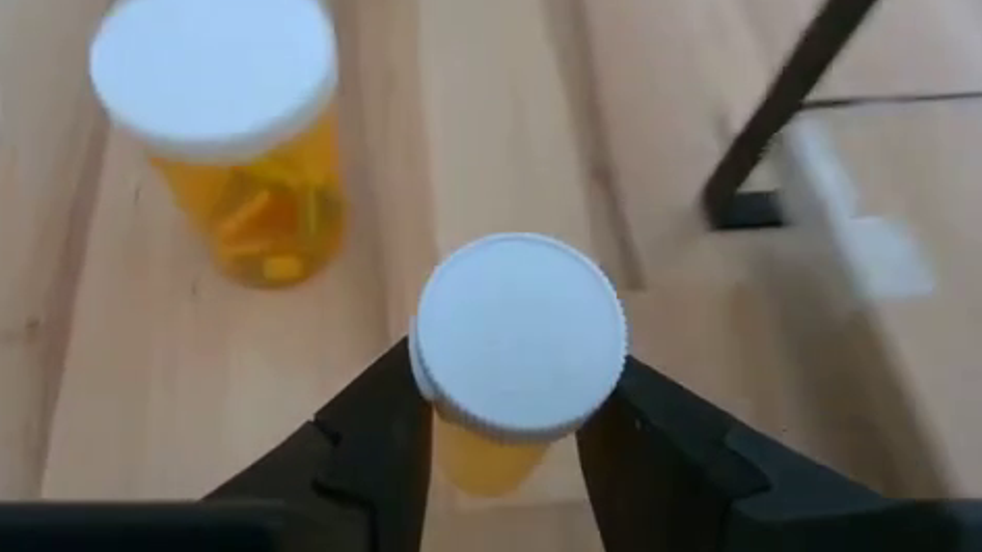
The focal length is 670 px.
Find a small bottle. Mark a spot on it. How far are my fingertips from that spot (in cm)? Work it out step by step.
Where the fingertips would meet: pixel (512, 359), depth ≈ 10.9 cm
Small bottle: pixel (212, 46), depth ≈ 12.6 cm
Ahead = object depth − fingertip depth = 12.6 − 10.9 = 1.7 cm
Right of the fingertips ≈ -5.5 cm
Down from the fingertips ≈ -5.6 cm
Distance = √(ahead² + right² + down²) = √(1.7² + (-5.5)² + (-5.6)²) = 8.0 cm
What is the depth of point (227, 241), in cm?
15.8
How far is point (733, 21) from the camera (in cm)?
23.1
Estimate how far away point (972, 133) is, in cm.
14.9
